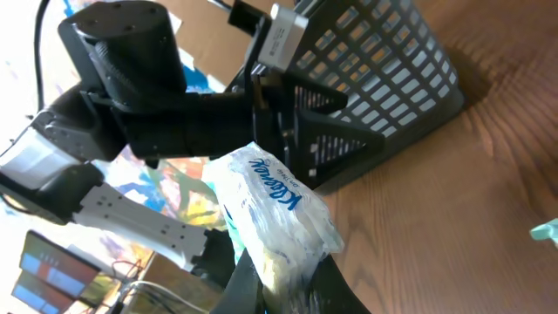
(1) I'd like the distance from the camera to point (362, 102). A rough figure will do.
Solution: 42 centimeters.
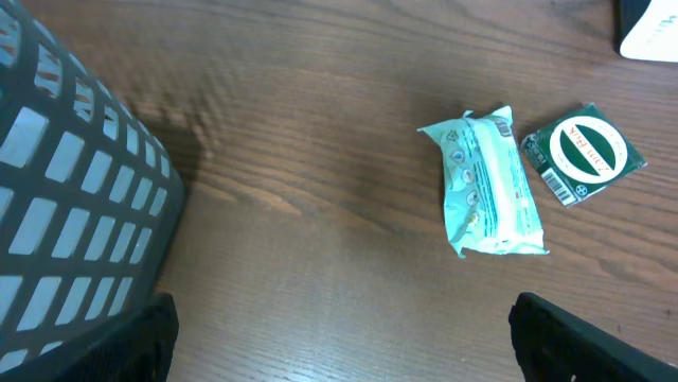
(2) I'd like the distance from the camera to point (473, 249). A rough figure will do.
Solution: 28 centimeters.
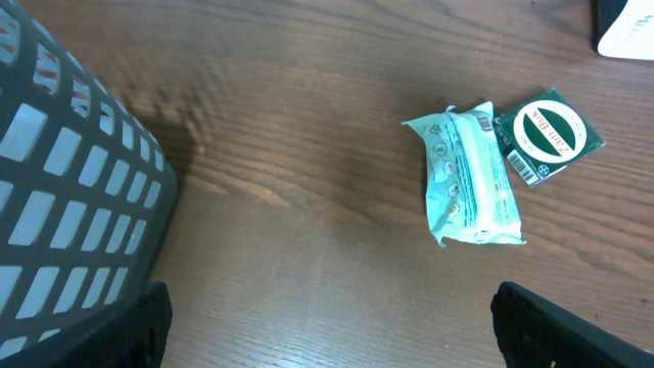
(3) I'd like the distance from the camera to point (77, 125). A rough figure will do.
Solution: 17 centimeters.
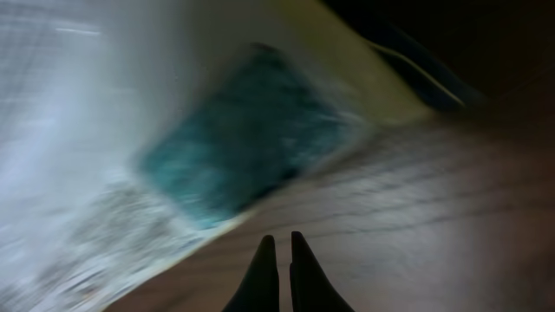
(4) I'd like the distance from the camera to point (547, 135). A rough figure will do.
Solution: 9 centimeters.
